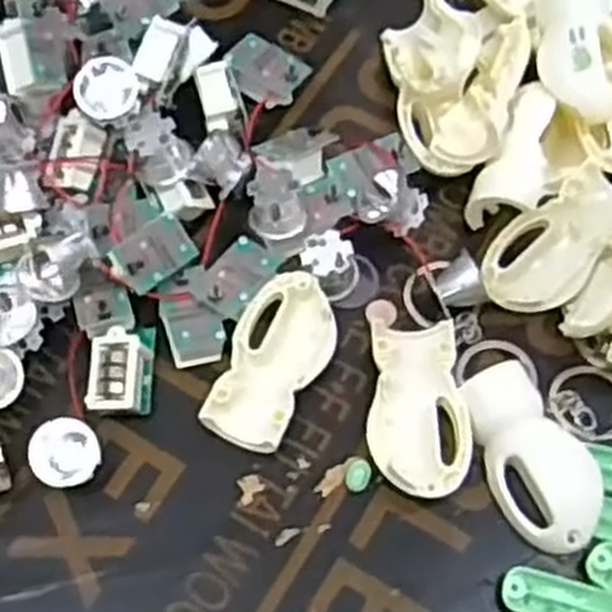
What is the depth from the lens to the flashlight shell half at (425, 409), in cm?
34.4
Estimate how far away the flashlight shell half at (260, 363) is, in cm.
35.2
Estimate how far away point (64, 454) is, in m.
0.330
